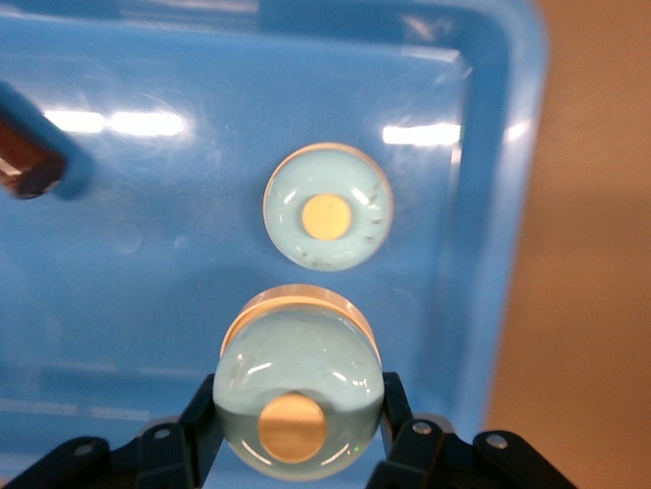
> Which of point <569, 193> and the pale blue bell located at <300, 403> is at the front, depth-wise? Use a full sentence.
Out of point <569, 193> and the pale blue bell located at <300, 403>, closest to the camera is the pale blue bell located at <300, 403>.
> Estimate depth: point <319, 440>. Answer in a sentence.
The distance from the camera to point <319, 440> comes out to 115 mm.
> Find the real distance, not the image one, between point <472, 450> and point <319, 440>. Tell me briefly.
The distance of point <472, 450> from point <319, 440> is about 43 mm.
> Point <361, 51> is how far from the camera? Tell me briefly.
The image puts point <361, 51> at a depth of 193 mm.
